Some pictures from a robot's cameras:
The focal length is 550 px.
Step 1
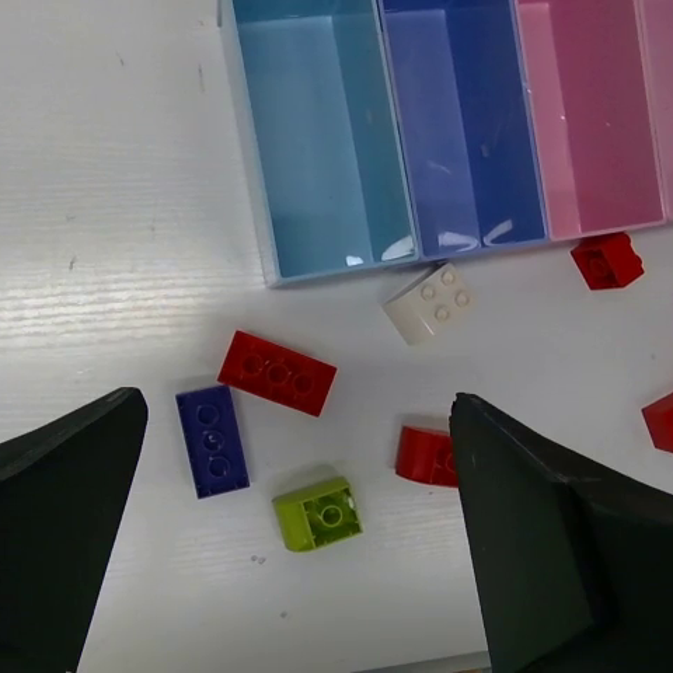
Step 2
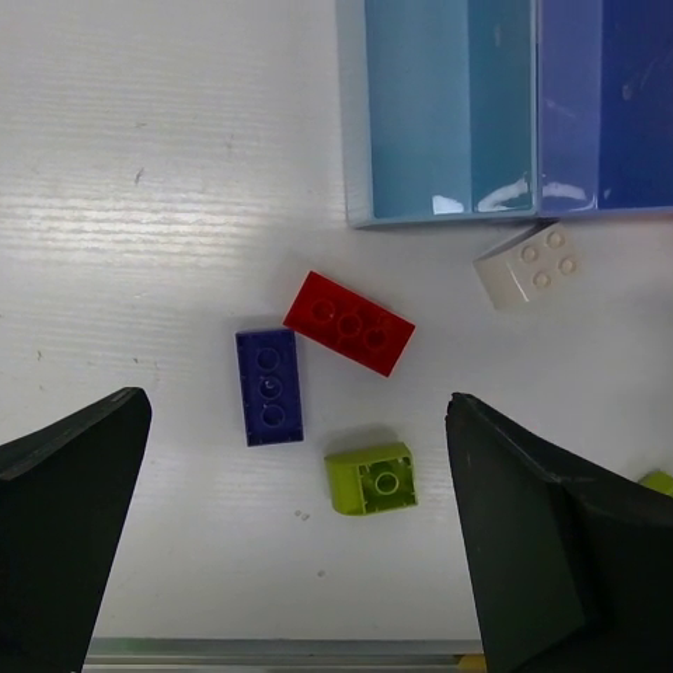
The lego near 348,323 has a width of 1.2 inches.
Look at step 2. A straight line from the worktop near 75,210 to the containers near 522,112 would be 8.8 inches long.
